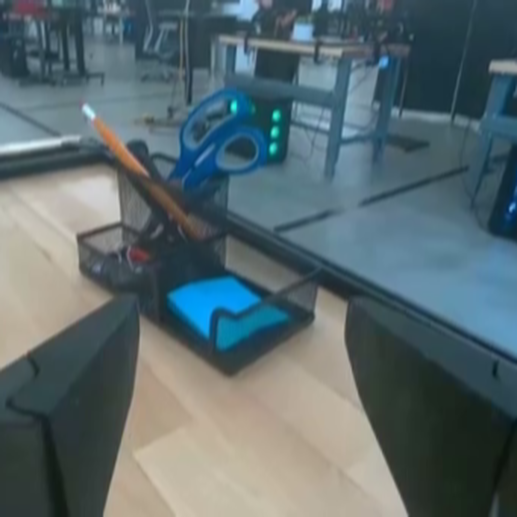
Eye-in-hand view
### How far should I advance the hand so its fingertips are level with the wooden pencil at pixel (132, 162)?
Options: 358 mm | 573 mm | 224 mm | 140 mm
358 mm

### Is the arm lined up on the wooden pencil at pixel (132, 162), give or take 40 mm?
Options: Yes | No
No

